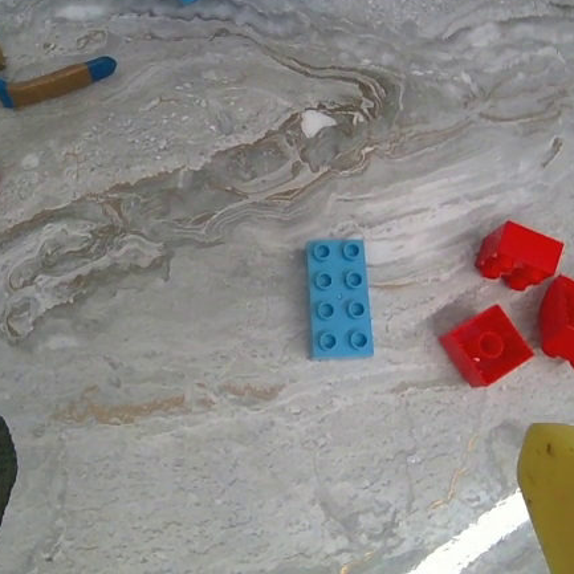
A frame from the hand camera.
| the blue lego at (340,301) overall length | 63 mm |
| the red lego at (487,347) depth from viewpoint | 272 mm |
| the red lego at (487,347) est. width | 35 mm |
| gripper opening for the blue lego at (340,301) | 31 mm |
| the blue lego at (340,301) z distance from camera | 278 mm |
